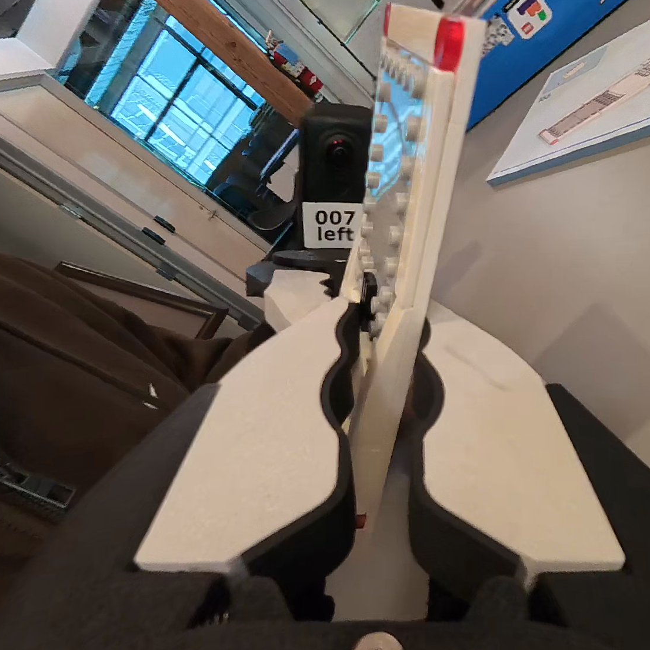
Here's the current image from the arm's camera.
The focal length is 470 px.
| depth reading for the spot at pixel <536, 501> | 0.07 meters. |
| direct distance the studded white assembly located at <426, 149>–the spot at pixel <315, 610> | 0.24 meters. |
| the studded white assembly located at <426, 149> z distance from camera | 0.09 meters. |
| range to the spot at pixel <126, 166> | 3.78 meters. |
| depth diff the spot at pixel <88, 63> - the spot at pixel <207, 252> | 0.62 meters. |
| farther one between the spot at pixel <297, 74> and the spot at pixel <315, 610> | The spot at pixel <297, 74>. |
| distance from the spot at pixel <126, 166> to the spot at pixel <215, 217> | 0.71 meters. |
